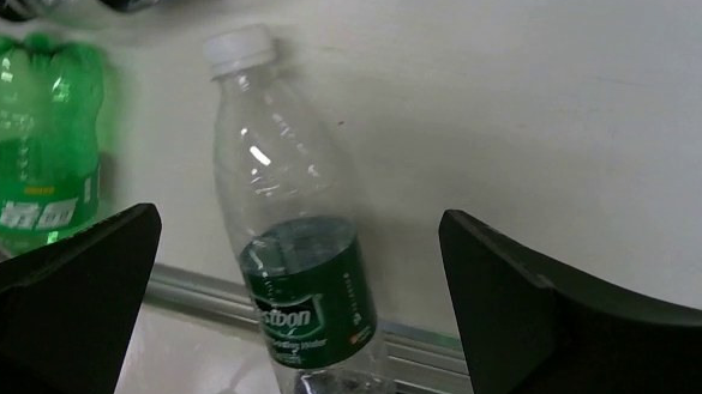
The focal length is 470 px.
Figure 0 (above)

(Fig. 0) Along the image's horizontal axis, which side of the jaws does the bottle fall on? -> Left.
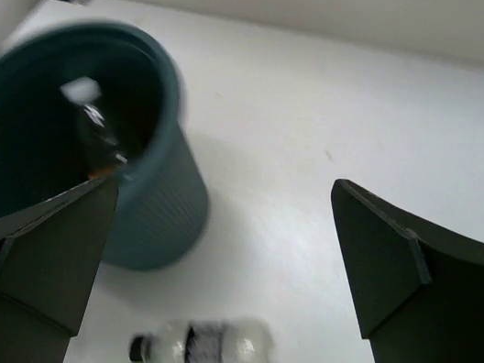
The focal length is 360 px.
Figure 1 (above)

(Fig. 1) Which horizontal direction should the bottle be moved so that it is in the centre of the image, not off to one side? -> Right.
